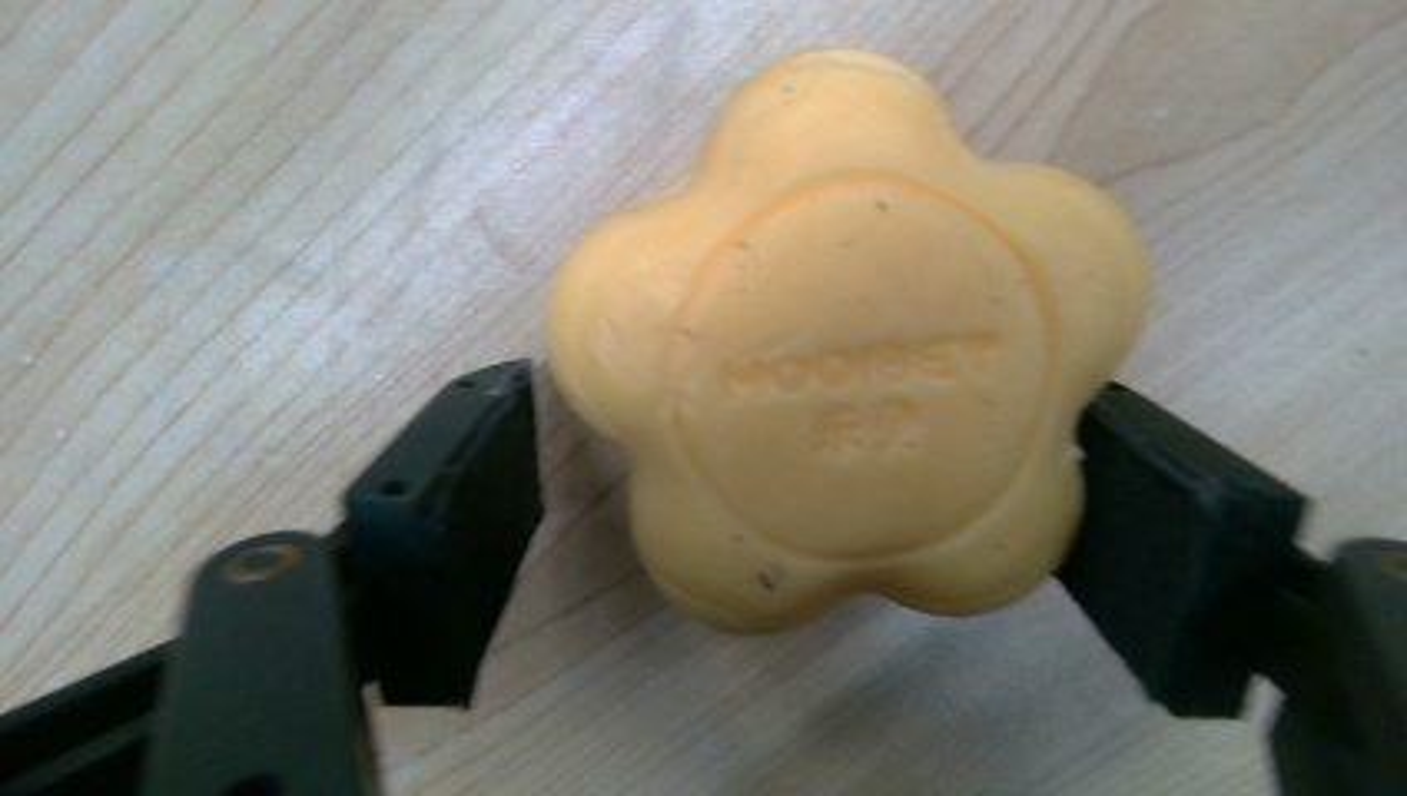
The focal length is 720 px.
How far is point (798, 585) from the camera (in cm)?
6.6
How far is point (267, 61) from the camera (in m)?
0.10
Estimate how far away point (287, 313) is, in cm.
10.5
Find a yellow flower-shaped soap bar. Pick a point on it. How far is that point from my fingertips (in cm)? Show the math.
Where the fingertips would meet: pixel (765, 446), depth ~ 11.4 cm
Yellow flower-shaped soap bar: pixel (841, 326), depth ~ 5.9 cm
Forward = object depth - fingertip depth = 5.9 - 11.4 = -5.5 cm
Right of the fingertips ~ 0.2 cm
Down from the fingertips ~ -1.3 cm
Total distance = sqrt(forward**2 + right**2 + down**2) = sqrt((-5.5)**2 + 0.2**2 + (-1.3)**2) = 5.7 cm
